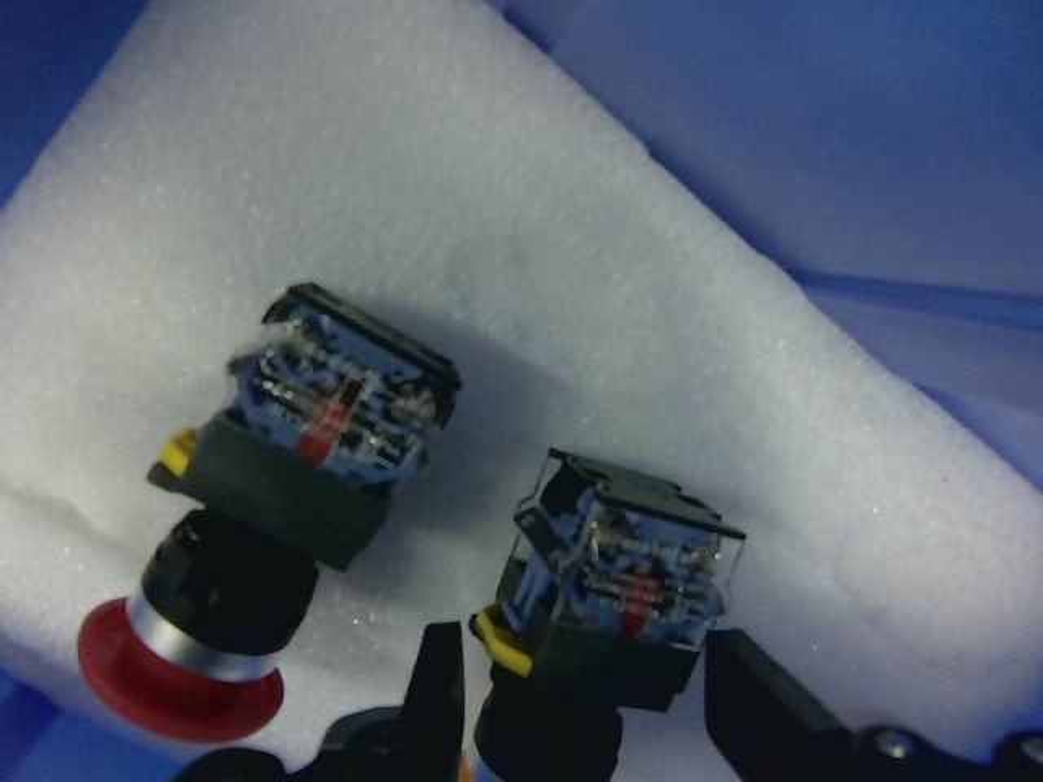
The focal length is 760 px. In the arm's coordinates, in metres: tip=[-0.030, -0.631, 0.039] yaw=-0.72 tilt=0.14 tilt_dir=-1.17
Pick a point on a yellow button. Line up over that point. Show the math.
Yellow button: pixel (504, 642)
Spot straight below the gripper: (584, 664)
Offset right in the picture ≈ -0.018 m
Offset up in the picture ≈ 0.013 m
Picture right, in the arm's axes = (cos(yaw), sin(yaw)) = (cos(-0.72), sin(-0.72)) = (0.752, -0.659)
Picture up, in the arm's axes = (-sin(yaw), cos(yaw)) = (0.659, 0.752)
Move = offset right × picture right + offset up × picture up = -0.018 × (0.752, -0.659) + 0.013 × (0.659, 0.752) = (-0.005, 0.022) m
Goal = tip + move = (-0.030, -0.631) + (-0.005, 0.022) = (-0.035, -0.609) m
Distance to move = √((-0.005)² + 0.022²) = 0.023 m
Already lined up (within 0.02 m)? 0.023 ≥ 0.02, so no
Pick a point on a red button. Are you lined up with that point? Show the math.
Red button: pixel (302, 491)
Spot straight below the gripper: (584, 664)
Offset right in the picture ≈ -0.053 m
Offset up in the picture ≈ 0.047 m
Picture right, in the arm's axes = (cos(yaw), sin(yaw)) = (cos(-0.72), sin(-0.72)) = (0.752, -0.659)
Picture up, in the arm's axes = (-sin(yaw), cos(yaw)) = (0.659, 0.752)
Move = offset right × picture right + offset up × picture up = -0.053 × (0.752, -0.659) + 0.047 × (0.659, 0.752) = (-0.009, 0.070) m
Goal = tip + move = (-0.030, -0.631) + (-0.009, 0.070) = (-0.039, -0.561) m
Distance to move = √((-0.009)² + 0.070²) = 0.071 m
Lined up (within 0.02 m)? 0.071 ≥ 0.02, so no
